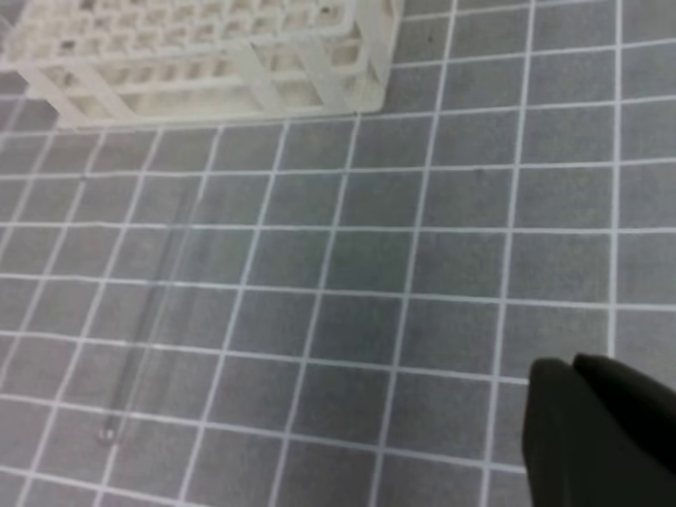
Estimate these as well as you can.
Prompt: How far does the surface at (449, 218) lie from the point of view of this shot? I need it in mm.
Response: 338 mm

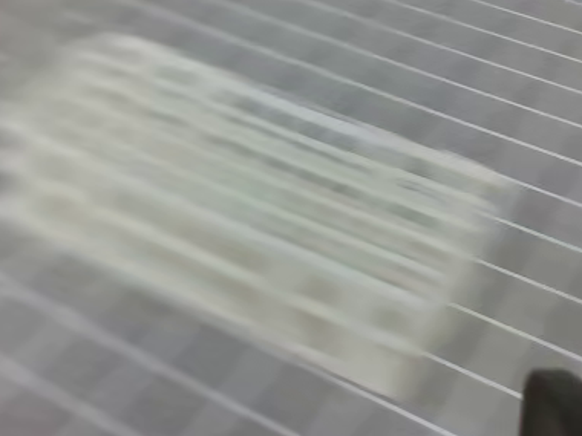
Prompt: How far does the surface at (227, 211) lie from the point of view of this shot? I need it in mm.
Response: 525 mm

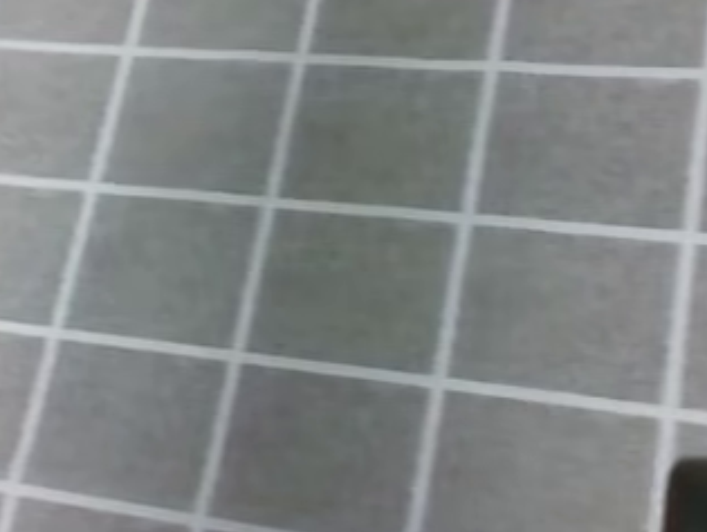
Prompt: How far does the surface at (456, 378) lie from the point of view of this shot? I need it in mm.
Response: 299 mm

